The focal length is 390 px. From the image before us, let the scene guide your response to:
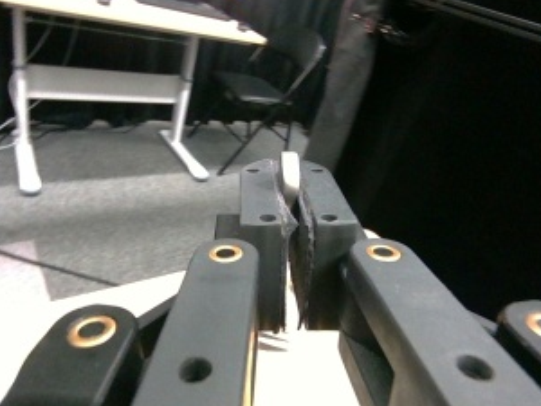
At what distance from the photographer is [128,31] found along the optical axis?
79.35 inches

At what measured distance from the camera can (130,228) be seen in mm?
1577

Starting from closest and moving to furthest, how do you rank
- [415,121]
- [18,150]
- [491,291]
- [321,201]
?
[321,201] → [491,291] → [415,121] → [18,150]

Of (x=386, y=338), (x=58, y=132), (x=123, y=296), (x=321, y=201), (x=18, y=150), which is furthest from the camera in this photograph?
(x=58, y=132)

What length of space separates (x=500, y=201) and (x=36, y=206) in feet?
5.467

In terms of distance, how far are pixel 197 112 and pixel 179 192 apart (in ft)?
2.468

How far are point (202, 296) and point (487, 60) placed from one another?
1.392 metres

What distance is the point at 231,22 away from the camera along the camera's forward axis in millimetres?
1846

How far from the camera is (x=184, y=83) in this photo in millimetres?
2054

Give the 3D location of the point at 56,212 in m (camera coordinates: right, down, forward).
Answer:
(-0.856, 0.036, 1.535)

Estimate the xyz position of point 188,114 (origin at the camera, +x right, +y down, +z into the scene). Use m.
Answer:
(-0.509, -0.547, 2.415)

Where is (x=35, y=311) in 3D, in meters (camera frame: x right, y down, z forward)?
(-0.262, 0.120, 0.423)

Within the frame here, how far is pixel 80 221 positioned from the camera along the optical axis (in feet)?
5.014

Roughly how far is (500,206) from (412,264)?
52.67 inches

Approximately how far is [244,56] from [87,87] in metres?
0.961

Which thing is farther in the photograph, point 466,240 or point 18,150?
point 18,150

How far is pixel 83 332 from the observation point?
0.058 metres

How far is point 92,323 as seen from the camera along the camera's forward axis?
0.195 ft

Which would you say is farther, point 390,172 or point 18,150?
point 18,150

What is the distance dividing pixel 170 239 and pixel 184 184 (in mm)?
431

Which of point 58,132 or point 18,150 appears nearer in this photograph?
point 18,150

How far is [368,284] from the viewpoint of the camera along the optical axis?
69 millimetres

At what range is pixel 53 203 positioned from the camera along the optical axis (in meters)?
1.570
